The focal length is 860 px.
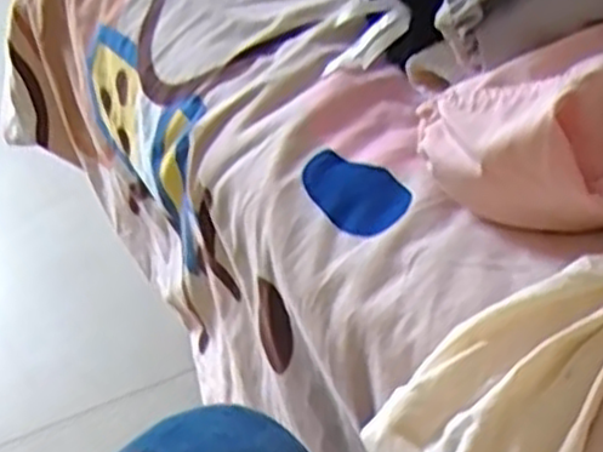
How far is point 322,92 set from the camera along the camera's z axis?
473mm

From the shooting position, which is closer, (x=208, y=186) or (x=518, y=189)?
(x=518, y=189)

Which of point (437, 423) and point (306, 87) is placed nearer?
point (437, 423)

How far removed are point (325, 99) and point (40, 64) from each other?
41.5 cm

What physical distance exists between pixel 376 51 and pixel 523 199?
151mm

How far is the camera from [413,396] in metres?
0.325

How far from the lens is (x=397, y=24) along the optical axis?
47.0 centimetres

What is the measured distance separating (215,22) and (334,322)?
25.0 centimetres

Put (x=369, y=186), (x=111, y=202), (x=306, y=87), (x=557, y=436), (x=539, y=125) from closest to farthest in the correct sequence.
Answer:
1. (x=557, y=436)
2. (x=539, y=125)
3. (x=369, y=186)
4. (x=306, y=87)
5. (x=111, y=202)

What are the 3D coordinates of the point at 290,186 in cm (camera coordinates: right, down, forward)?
(-0.5, -2.0, 43.1)

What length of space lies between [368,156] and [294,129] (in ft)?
0.156

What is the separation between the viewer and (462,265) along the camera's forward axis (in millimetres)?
365

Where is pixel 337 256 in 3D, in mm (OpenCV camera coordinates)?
(17, 14, 398)

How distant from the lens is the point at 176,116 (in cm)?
52.8

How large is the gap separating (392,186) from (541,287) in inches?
4.22

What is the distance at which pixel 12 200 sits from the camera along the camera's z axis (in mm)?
1225

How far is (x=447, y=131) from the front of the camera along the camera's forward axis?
392mm

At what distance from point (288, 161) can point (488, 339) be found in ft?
0.522

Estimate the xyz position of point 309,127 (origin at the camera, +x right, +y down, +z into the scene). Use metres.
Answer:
(0.004, -0.052, 0.457)

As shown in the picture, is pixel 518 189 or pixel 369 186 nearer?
pixel 518 189

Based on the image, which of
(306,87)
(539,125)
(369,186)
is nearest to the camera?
(539,125)

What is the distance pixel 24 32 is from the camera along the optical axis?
776 mm

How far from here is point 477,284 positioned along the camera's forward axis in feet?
1.170
